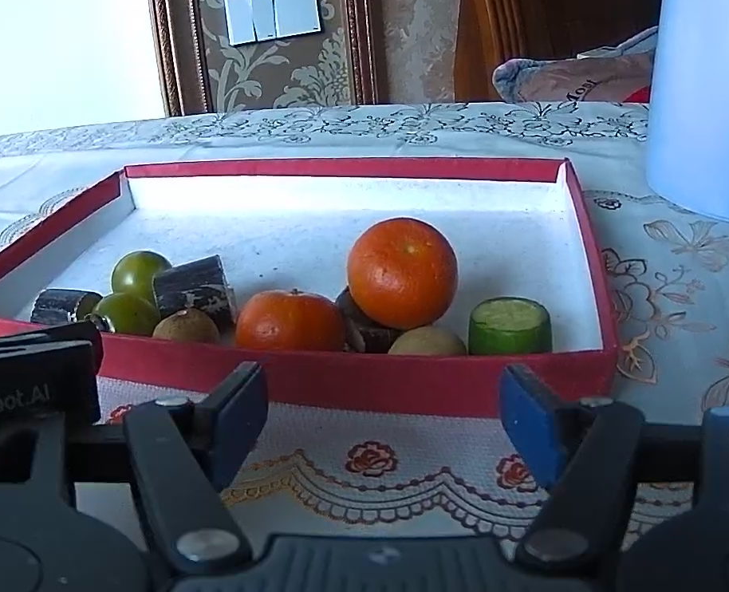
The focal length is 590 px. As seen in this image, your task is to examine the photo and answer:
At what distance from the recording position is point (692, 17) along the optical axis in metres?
0.311

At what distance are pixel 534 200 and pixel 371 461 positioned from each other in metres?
0.215

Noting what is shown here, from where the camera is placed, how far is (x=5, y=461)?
0.075 m

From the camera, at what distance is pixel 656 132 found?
1.232 feet

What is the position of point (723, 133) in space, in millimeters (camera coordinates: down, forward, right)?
(-98, 319, 230)

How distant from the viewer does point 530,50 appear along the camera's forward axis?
1160 mm

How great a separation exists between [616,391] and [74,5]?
3.201 feet

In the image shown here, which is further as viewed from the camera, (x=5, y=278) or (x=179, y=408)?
(x=5, y=278)

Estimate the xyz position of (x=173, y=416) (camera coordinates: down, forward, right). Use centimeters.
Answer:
(2.0, 9.1, -3.1)

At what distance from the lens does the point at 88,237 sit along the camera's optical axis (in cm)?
37.5

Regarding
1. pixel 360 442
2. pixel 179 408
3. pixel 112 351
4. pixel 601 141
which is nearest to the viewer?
pixel 179 408

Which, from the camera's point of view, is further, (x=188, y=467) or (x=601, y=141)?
(x=601, y=141)

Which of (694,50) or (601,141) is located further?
(601,141)

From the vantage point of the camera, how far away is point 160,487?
0.229ft

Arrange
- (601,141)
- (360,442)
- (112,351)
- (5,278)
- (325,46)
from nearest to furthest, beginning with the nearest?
(360,442)
(112,351)
(5,278)
(601,141)
(325,46)

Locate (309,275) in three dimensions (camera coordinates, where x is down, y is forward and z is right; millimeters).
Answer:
(-11, 320, -30)

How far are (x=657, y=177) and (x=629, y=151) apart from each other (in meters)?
0.085

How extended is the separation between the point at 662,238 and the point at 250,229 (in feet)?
0.835

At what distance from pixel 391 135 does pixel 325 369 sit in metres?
0.376

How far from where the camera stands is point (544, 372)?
0.641 ft

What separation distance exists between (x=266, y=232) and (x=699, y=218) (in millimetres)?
279

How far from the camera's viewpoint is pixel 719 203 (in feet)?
1.101

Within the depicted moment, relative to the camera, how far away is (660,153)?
371 mm
